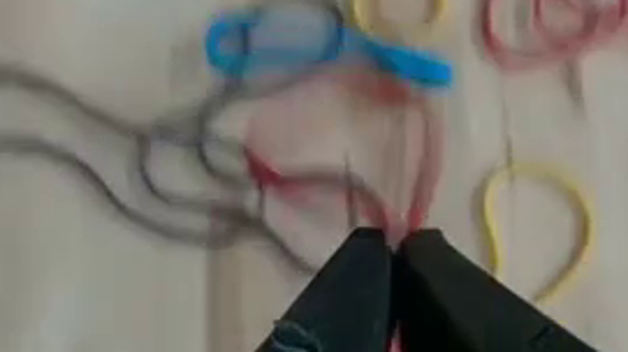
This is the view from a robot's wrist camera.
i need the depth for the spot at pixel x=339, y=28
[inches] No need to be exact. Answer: 10 inches
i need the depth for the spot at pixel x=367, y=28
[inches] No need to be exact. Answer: 10 inches
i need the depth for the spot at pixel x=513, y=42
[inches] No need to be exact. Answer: 10 inches
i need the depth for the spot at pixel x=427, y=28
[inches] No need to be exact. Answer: 10 inches
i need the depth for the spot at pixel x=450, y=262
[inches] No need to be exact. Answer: 4 inches
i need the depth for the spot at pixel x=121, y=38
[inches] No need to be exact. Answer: 10 inches
